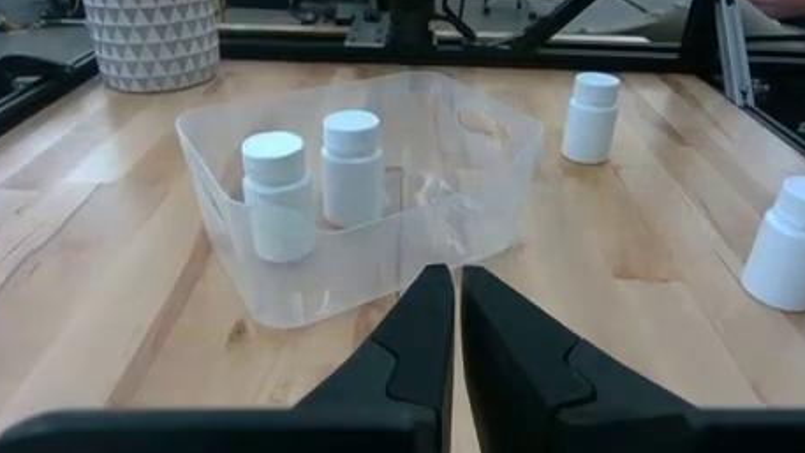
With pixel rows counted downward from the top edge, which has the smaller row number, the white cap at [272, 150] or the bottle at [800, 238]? The white cap.
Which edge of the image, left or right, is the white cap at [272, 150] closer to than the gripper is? Left.
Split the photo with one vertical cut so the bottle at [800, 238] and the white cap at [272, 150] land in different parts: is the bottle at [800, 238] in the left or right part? Right.
